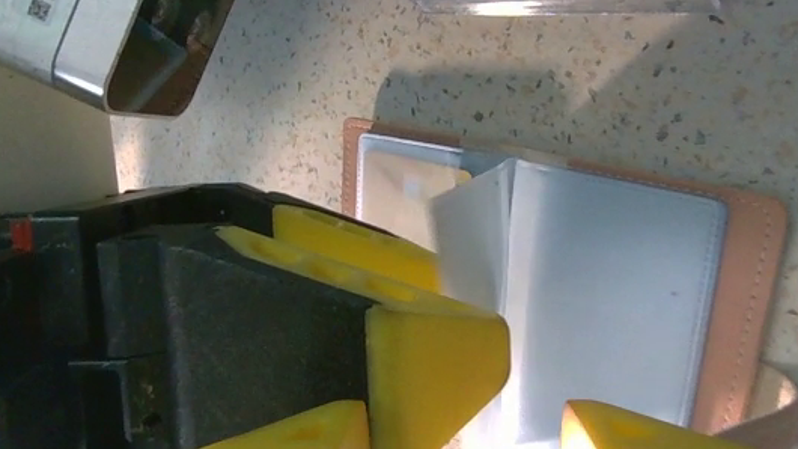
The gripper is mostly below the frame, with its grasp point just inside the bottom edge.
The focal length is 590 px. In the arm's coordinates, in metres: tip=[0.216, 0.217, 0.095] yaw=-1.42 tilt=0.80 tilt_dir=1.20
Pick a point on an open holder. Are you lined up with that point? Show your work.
Open holder: pixel (747, 296)
Going straight down, the gripper lands at: (675, 319)
Offset right in the image ≈ 0.017 m
Offset up in the image ≈ 0.008 m
Image right, in the arm's axes = (cos(yaw), sin(yaw)) = (cos(-1.42), sin(-1.42)) = (0.150, -0.989)
Image up, in the arm's axes = (-sin(yaw), cos(yaw)) = (0.989, 0.150)
Move = offset right × image right + offset up × image up = 0.017 × (0.150, -0.989) + 0.008 × (0.989, 0.150) = (0.010, -0.016) m
New position = tip + move = (0.216, 0.217) + (0.010, -0.016) = (0.226, 0.201) m
Length of the move = √(0.010² + (-0.016)²) = 0.019 m
Lined up (within 0.02 m)? 0.019 < 0.02, so yes
